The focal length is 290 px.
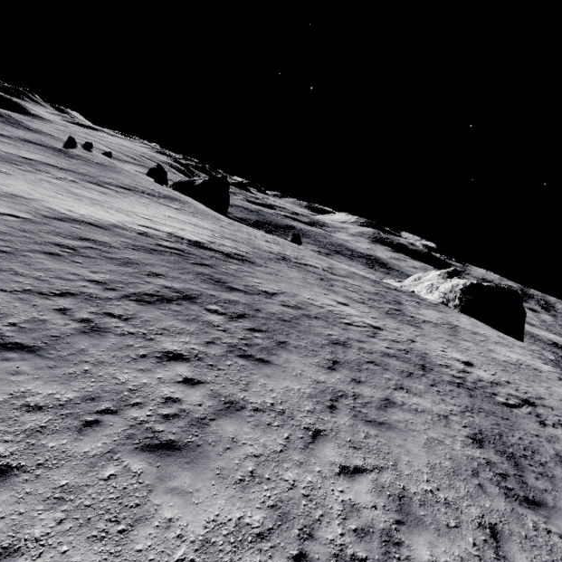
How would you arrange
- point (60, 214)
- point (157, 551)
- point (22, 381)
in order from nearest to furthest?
1. point (157, 551)
2. point (22, 381)
3. point (60, 214)

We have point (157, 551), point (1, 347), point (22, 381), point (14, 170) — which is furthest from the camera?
point (14, 170)

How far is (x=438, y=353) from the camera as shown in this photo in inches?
654

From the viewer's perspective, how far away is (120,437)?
5.12 m

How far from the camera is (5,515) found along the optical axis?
3.62 metres

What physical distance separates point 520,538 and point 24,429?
9.99 metres

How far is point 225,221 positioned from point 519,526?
33718mm

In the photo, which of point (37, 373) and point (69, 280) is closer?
point (37, 373)

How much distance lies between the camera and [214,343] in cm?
910

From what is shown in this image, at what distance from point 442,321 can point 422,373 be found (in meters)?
14.1

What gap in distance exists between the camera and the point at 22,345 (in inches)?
247

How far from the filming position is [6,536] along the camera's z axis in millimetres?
3449

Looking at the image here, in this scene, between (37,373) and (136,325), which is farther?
(136,325)

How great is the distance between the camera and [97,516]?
155 inches

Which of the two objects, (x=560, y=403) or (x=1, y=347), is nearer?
(x=1, y=347)

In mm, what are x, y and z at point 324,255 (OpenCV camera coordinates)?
(11579, -6600, 76782)

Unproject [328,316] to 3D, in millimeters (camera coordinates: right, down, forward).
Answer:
(2643, 1955, 15838)

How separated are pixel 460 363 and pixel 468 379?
2.09 m

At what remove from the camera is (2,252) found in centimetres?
963

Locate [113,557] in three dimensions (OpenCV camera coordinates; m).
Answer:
(-2.11, 3.48, 3.61)

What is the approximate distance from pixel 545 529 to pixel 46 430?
10.8 meters

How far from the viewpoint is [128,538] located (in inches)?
151

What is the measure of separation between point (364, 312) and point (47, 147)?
45245 mm
